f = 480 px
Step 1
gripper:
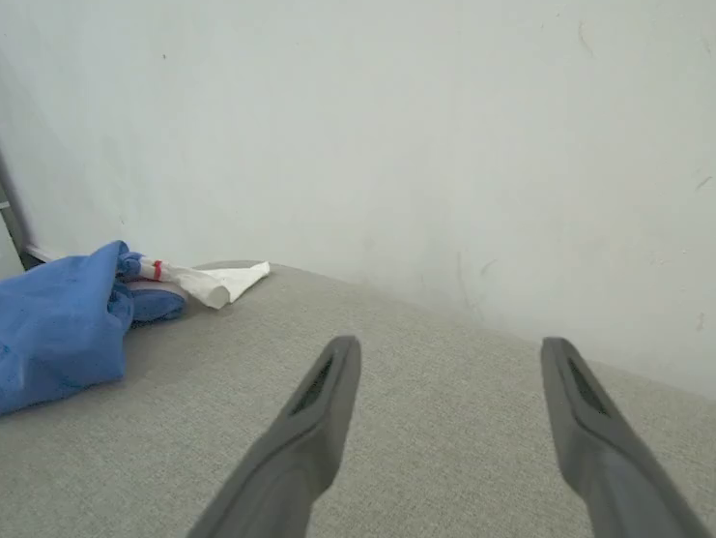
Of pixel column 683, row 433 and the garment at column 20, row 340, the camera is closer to pixel column 683, row 433.
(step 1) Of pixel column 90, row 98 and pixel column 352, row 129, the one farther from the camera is pixel column 90, row 98.
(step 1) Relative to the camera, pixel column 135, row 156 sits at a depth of 38.3 in.
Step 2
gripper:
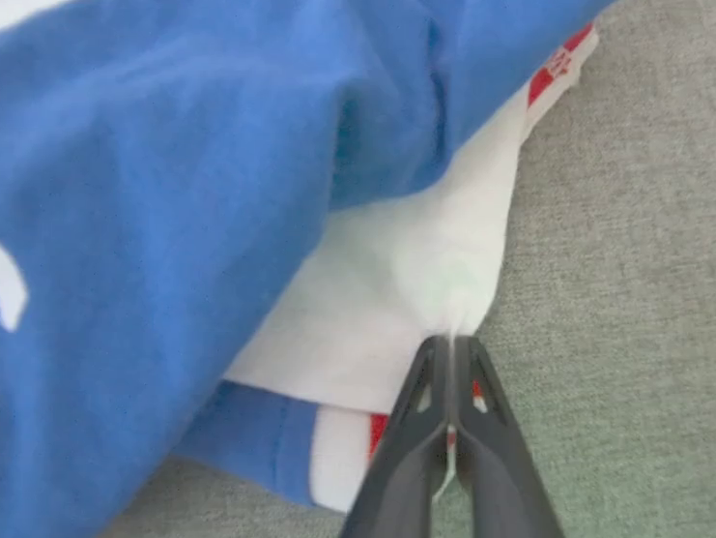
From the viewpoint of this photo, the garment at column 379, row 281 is 4.0 in away.
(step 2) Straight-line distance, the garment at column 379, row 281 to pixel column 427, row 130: 1.3 in.
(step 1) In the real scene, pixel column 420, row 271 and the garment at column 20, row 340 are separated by 15.4 in, point to point.
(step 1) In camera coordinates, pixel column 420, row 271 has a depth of 23.5 in.
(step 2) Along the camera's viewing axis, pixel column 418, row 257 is 4.0 in out.
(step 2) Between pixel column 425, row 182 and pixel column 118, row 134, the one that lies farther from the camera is pixel column 425, row 182.
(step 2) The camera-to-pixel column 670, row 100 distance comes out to 4.4 in.
